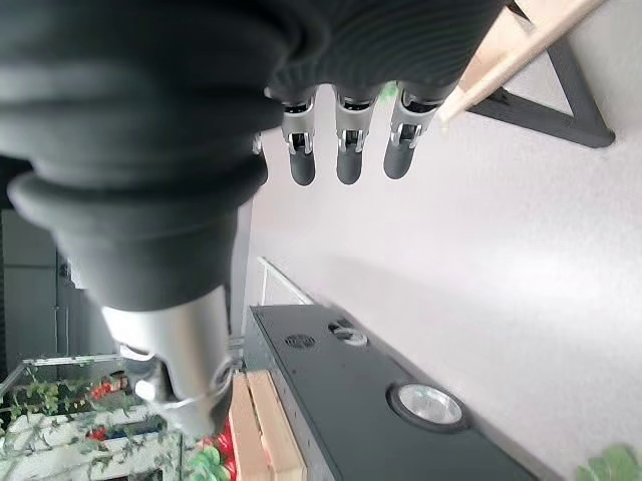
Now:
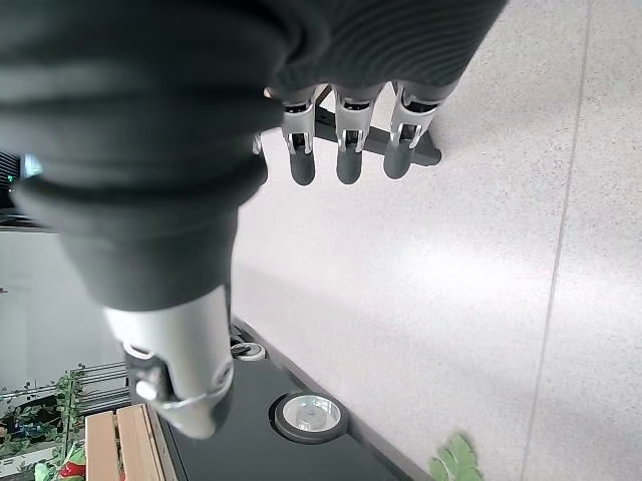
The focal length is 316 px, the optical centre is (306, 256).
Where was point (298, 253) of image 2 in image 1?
[409, 242]
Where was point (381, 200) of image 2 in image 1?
[525, 187]
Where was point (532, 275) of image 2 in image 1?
out of view
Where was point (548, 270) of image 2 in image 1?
out of view
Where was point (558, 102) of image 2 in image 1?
out of view
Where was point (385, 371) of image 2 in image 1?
[520, 371]
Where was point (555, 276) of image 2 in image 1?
out of view
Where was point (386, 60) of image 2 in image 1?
on the gripper
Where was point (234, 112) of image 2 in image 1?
on the gripper
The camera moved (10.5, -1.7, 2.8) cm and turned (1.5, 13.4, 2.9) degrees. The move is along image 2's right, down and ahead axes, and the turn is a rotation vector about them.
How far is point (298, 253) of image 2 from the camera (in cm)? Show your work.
Same point in image 1: (409, 242)
Lens distortion: small
With the camera's turn undone = (409, 242) rotated by (-1.5, -13.4, -2.9) degrees = (331, 248)
Shift in x = 331 − 298 = 33 px
Pixels from centre = 331 − 306 = 25 px
Depth = (focal length × move right − pixels from centre × move ahead) / shift = (316 × 10.5 − 25 × 2.8) / 33 = (3318 − 70) / 33 = 3248 / 33 = 98.4 cm
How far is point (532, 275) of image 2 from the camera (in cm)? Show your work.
Same point in image 1: out of view, so can't triangulate
Estimated depth ≈ 43.9 cm
